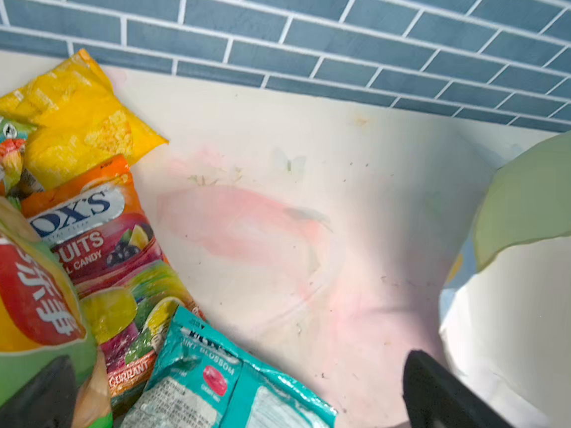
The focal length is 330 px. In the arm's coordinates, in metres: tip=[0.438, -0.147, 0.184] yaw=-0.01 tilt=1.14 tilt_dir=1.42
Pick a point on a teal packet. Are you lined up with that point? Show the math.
Teal packet: at (216, 396)
Going straight down, the gripper lands at: (171, 411)
Offset right in the image ≈ 0.026 m
Offset up in the image ≈ 0.007 m
Image right, in the arm's axes = (cos(yaw), sin(yaw)) = (cos(-0.01), sin(-0.01)) = (1.000, -0.010)
Image up, in the arm's axes = (-sin(yaw), cos(yaw)) = (0.010, 1.000)
Move = offset right × image right + offset up × image up = 0.026 × (1.000, -0.010) + 0.007 × (0.010, 1.000) = (0.026, 0.007) m
New position = tip + move = (0.438, -0.147) + (0.026, 0.007) = (0.464, -0.140) m
Distance to move = √(0.026² + 0.007²) = 0.027 m
Lined up (within 0.02 m)? 0.027 ≥ 0.02, so no
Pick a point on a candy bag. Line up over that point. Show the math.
Candy bag: at (87, 218)
Going straight down, the gripper lands at: (171, 411)
Offset right in the image ≈ -0.074 m
Offset up in the image ≈ 0.112 m
Image right, in the arm's axes = (cos(yaw), sin(yaw)) = (cos(-0.01), sin(-0.01)) = (1.000, -0.010)
Image up, in the arm's axes = (-sin(yaw), cos(yaw)) = (0.010, 1.000)
Move = offset right × image right + offset up × image up = -0.074 × (1.000, -0.010) + 0.112 × (0.010, 1.000) = (-0.073, 0.113) m
New position = tip + move = (0.438, -0.147) + (-0.073, 0.113) = (0.365, -0.034) m
Distance to move = √((-0.073)² + 0.113²) = 0.135 m
Already lined up (within 0.02 m)? 0.135 ≥ 0.02, so no
